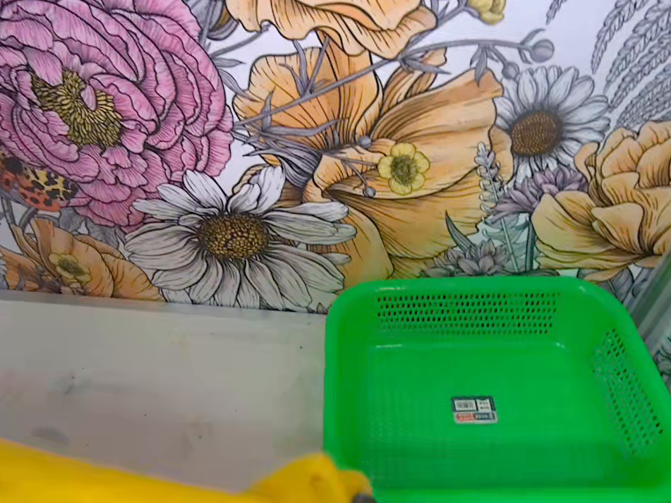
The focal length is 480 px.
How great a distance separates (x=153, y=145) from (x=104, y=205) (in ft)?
0.445

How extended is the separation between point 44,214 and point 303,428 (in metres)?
0.453

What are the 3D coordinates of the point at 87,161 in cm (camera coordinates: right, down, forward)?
(-30.9, -10.4, 60.4)

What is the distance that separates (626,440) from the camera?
21.24 inches

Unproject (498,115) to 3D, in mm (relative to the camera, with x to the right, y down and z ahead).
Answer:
(169, -131, 484)

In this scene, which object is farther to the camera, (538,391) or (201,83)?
(538,391)

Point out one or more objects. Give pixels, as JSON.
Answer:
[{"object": "green mesh basket", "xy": [499, 390]}]

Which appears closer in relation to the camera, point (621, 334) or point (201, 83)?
point (201, 83)

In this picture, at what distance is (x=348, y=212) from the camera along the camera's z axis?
1.972 ft

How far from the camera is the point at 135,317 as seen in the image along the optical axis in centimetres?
72.9

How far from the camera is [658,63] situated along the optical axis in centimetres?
42.8

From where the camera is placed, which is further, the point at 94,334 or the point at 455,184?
the point at 94,334

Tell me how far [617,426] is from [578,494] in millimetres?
162

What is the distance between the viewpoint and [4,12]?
1.601 ft

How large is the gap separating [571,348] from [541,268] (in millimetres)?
117

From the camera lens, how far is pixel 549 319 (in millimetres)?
639

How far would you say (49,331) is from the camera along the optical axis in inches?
28.30

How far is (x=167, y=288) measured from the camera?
75.3cm
